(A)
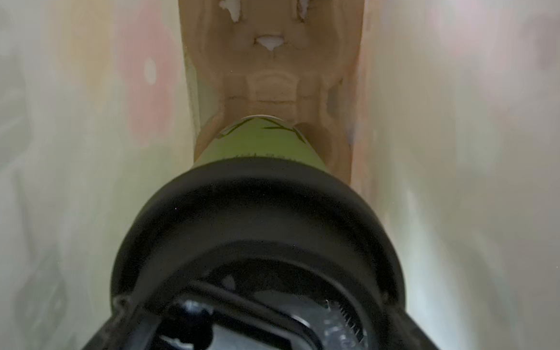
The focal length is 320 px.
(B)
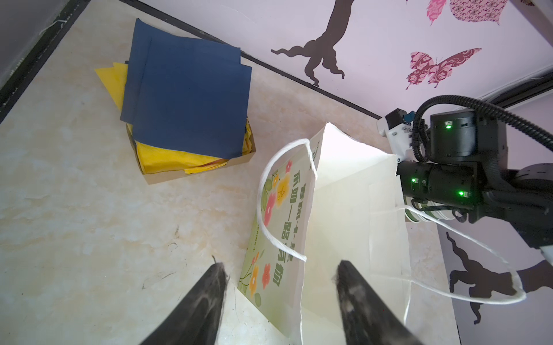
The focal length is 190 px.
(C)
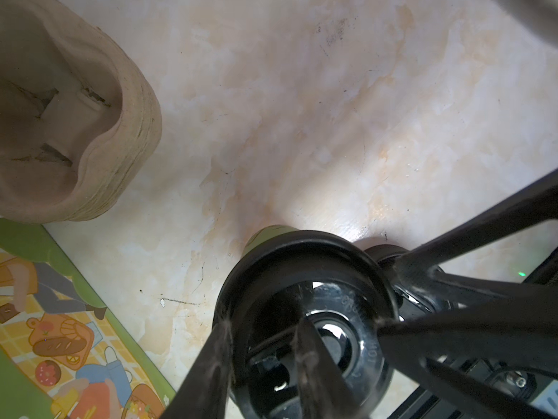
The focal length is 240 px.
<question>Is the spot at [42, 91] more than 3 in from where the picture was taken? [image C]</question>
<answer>yes</answer>
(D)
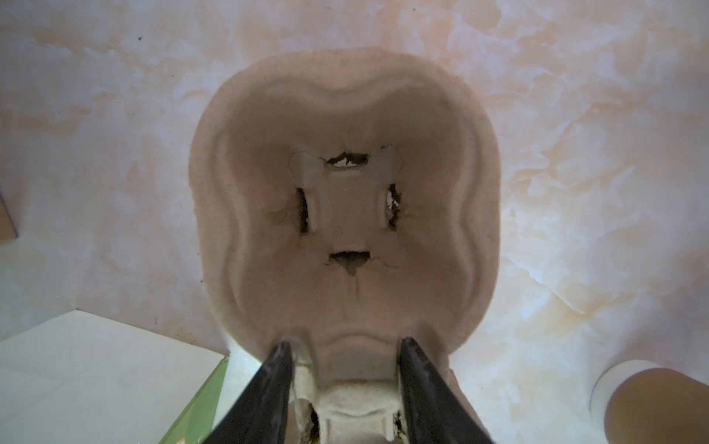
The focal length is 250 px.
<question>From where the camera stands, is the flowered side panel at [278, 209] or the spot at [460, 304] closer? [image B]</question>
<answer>flowered side panel at [278, 209]</answer>
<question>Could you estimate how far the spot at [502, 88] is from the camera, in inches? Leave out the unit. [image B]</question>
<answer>25.1</answer>
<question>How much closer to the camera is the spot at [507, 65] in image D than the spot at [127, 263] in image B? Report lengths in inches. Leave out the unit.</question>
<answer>6.3</answer>
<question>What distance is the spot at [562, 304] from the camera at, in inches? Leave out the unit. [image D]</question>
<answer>6.7</answer>
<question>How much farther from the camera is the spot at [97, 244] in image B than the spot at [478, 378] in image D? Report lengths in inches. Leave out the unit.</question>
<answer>5.3</answer>
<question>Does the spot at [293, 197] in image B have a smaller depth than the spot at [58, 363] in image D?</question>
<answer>no</answer>
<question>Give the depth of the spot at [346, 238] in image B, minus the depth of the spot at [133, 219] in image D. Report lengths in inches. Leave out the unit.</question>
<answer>5.3</answer>
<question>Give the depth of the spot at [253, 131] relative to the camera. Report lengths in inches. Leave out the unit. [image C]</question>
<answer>8.2</answer>
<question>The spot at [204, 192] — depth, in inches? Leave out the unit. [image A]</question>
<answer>3.4</answer>
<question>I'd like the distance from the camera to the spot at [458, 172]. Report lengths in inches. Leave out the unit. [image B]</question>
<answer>10.2</answer>
